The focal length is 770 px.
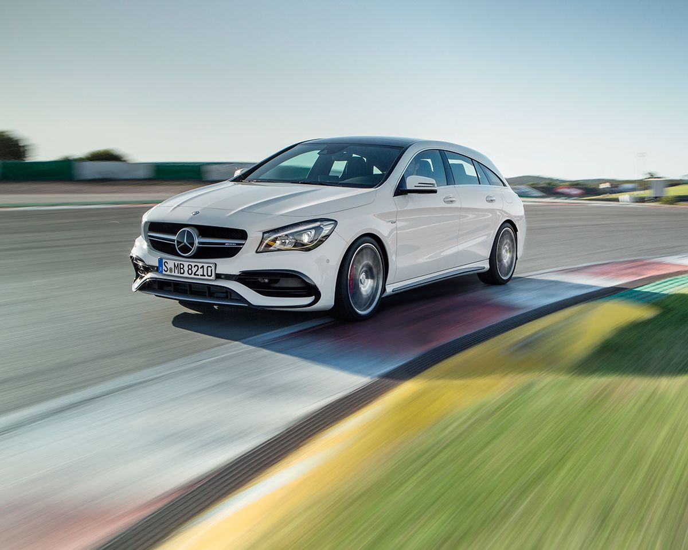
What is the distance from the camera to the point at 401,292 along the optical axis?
7484 millimetres

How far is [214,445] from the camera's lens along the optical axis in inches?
140

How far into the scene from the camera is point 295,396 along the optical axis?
4355 millimetres

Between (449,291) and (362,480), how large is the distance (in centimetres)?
541

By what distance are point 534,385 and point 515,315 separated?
103 inches

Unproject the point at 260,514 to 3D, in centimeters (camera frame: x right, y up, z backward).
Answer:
(-30, -85, -275)

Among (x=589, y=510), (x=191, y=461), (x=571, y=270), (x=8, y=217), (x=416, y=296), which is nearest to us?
(x=589, y=510)

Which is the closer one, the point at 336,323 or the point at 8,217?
the point at 336,323

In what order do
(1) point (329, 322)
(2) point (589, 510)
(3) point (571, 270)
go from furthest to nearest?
(3) point (571, 270) > (1) point (329, 322) > (2) point (589, 510)

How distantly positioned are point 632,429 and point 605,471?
592 millimetres

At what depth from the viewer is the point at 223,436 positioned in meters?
3.68

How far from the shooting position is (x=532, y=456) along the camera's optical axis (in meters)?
3.20

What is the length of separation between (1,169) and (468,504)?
37.2m

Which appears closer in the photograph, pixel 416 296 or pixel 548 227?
pixel 416 296

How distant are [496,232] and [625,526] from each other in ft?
20.4

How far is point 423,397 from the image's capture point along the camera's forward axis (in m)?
4.17

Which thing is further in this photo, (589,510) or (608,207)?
(608,207)

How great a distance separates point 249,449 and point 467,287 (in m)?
5.38

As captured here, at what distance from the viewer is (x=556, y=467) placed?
3.07 meters

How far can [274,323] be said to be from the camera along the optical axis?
6.22 meters

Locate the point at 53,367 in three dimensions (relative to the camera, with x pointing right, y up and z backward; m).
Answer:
(-1.81, -0.58, -4.80)

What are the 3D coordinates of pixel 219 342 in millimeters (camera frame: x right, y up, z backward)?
(-894, -485, -5520)

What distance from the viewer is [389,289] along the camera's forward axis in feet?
21.7
